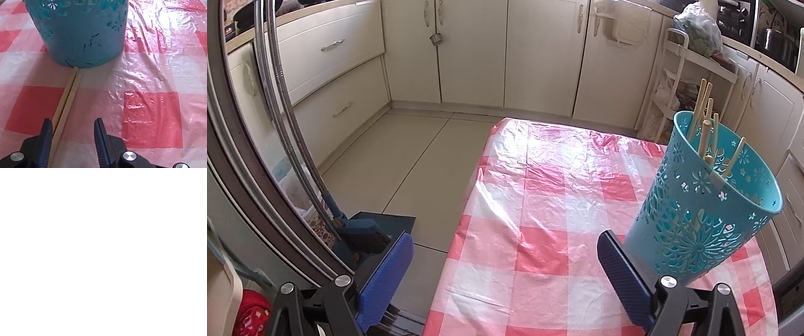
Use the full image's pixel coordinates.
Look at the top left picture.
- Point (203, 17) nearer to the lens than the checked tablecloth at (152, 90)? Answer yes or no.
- no
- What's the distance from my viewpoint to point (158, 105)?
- 15.6 cm
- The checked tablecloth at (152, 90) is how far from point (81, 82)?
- 7.3 cm
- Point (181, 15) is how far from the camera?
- 25.1 cm
